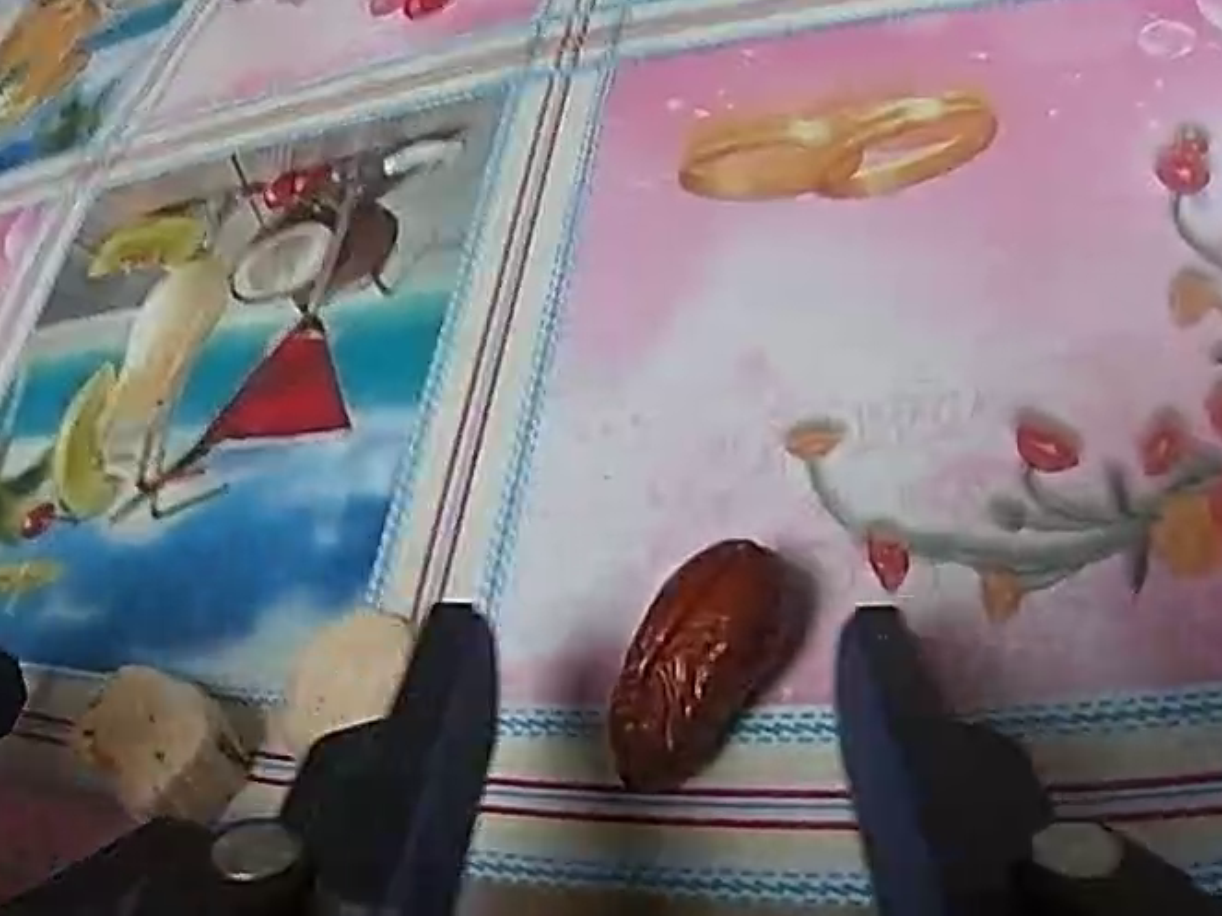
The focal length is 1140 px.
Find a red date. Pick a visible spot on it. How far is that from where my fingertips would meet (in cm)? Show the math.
Where the fingertips would meet: pixel (674, 653), depth ≈ 12.9 cm
Red date: pixel (692, 662), depth ≈ 12.6 cm
Ahead = object depth − fingertip depth = 12.6 − 12.9 = -0.3 cm
Right of the fingertips ≈ 0.2 cm
Down from the fingertips ≈ 0.0 cm
Total distance = √(ahead² + right² + down²) = √((-0.3)² + 0.2² + 0.0²) = 0.4 cm
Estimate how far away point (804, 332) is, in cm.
16.6
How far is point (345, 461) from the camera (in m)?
0.181
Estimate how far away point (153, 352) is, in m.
0.218
